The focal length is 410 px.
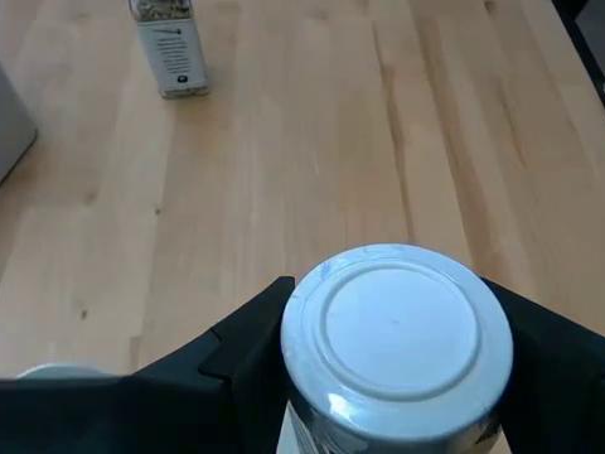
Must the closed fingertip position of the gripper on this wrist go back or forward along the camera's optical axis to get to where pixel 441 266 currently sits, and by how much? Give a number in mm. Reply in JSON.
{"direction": "back", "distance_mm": 25}

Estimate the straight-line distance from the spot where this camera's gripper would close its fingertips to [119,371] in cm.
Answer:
21.2

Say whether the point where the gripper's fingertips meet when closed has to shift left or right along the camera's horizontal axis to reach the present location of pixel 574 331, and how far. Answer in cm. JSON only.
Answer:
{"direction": "right", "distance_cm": 2.8}

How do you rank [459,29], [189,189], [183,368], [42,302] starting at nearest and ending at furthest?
1. [183,368]
2. [42,302]
3. [189,189]
4. [459,29]

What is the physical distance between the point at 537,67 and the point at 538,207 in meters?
0.184

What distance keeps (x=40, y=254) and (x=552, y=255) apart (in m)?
0.377

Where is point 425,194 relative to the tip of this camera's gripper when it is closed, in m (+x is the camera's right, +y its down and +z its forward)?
(0.081, -0.047, 0.221)

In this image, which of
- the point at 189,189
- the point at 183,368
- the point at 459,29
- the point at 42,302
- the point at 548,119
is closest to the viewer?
the point at 183,368

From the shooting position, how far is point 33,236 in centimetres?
30.1

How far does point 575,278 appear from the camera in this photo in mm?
296

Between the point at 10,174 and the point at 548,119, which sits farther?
the point at 548,119

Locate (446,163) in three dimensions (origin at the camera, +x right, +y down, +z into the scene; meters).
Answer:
(0.126, -0.056, 0.346)

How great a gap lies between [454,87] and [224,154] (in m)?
0.233

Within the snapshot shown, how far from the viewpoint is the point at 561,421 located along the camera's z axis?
0.063 metres

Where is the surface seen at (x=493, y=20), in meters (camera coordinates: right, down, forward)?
(0.219, -0.236, 0.448)

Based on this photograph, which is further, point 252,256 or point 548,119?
point 548,119

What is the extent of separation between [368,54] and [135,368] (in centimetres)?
34.5

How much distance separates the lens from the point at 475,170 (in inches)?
13.53

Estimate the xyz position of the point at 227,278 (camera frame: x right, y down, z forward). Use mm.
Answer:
(-51, 36, 290)

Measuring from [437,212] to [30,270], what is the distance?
0.295 metres

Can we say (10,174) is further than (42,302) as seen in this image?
Yes

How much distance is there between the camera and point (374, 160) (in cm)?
34.4

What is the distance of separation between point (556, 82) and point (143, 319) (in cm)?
44.5

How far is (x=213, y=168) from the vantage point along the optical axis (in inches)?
13.17

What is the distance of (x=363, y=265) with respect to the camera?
0.084 meters

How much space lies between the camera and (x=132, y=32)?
1.345ft

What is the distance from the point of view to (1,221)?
0.306 meters
